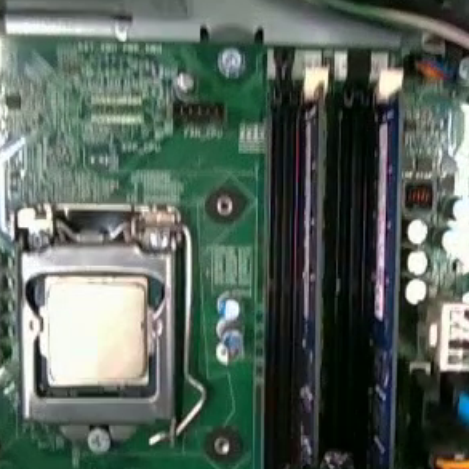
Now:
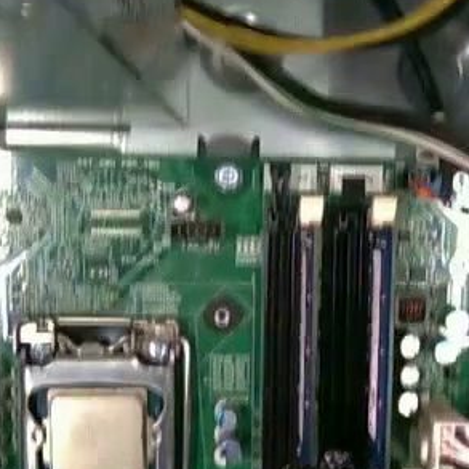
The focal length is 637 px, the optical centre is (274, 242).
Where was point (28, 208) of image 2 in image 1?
[27, 93]
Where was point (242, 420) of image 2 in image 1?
[245, 313]
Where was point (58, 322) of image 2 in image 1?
[56, 208]
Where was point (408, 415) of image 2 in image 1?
[416, 304]
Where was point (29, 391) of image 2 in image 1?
[26, 278]
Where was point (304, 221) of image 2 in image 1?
[308, 95]
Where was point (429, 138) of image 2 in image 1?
[435, 21]
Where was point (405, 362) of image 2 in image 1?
[413, 248]
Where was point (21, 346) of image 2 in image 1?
[19, 231]
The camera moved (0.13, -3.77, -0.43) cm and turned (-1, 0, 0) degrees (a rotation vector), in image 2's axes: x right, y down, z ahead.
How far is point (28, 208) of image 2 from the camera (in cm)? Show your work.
In image 1: (27, 93)
Lens distortion: small
Corrected for the turn = (27, 93) rotated by (1, 0, 0) degrees = (26, 81)
Parallax in y = 81 - 208 = -127 px
Pixels from centre = 81 - 242 = -161 px
Depth = (focal length * move down - pixels from centre * move ahead) / parallax = (637 * (-3.77) - (-161) * (-0.43)) / (-127) = (-2401.49 - 69.23) / (-127) = -2470.72 / (-127) = 19.5 cm
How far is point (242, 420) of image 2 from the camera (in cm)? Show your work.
In image 1: (245, 313)
Lens distortion: small
Corrected for the turn = (245, 313) rotated by (1, 0, 0) degrees = (245, 302)
Parallax in y = 302 - 420 = -118 px
Pixels from centre = 302 - 242 = 60 px
Depth = (focal length * move down - pixels from centre * move ahead) / parallax = (637 * (-3.77) - 60 * (-0.43)) / (-118) = (-2401.49 - (-25.8)) / (-118) = -2375.69 / (-118) = 20.1 cm
